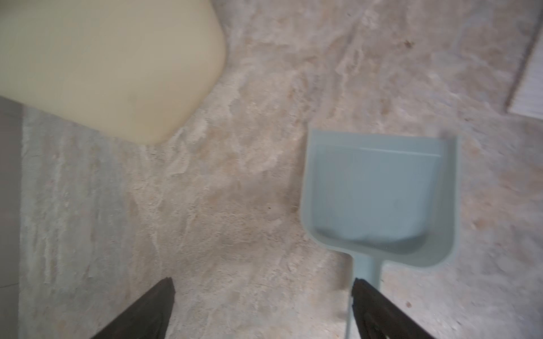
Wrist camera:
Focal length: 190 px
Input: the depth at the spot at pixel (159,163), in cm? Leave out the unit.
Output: 25.0
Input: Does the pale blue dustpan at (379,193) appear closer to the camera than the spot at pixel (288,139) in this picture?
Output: yes
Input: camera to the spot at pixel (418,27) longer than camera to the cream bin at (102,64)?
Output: yes
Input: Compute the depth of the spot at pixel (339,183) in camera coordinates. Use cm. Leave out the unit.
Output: 19.0
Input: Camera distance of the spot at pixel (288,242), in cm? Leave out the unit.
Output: 19.3
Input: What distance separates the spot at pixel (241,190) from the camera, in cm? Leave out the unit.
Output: 21.6
